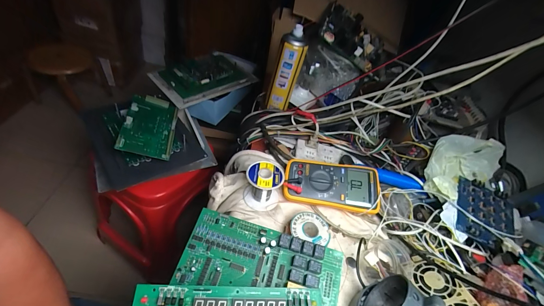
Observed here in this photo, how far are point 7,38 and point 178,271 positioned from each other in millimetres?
1359

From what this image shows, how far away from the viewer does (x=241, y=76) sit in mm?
870

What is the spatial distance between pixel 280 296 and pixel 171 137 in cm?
49.3

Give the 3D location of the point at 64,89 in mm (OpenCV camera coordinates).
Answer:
(-1085, -331, 1350)

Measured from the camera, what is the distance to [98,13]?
46.72 inches

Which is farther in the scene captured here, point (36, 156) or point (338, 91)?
point (36, 156)

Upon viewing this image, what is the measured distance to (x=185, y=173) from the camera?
731mm

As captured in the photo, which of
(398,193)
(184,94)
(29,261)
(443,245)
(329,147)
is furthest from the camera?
(184,94)

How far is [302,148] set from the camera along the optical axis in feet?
1.933

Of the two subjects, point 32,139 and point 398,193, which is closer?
point 398,193

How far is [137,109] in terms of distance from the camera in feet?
2.206

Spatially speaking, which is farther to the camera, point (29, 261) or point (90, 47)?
point (90, 47)

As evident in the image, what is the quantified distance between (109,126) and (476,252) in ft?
2.772

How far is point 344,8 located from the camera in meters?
0.786

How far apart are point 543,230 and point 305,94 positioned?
1.815ft

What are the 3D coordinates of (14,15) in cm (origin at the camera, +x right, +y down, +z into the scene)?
(-104.9, -55.9, 104.9)

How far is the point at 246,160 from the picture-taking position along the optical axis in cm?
54.4

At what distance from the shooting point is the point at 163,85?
0.810 m

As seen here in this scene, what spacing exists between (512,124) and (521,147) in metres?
0.063

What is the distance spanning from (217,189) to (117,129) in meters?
0.398

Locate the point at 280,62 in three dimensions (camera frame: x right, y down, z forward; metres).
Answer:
(0.021, -0.211, 0.601)

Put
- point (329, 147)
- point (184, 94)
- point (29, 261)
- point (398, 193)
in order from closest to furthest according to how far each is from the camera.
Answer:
point (29, 261), point (398, 193), point (329, 147), point (184, 94)

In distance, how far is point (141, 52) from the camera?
5.411 ft
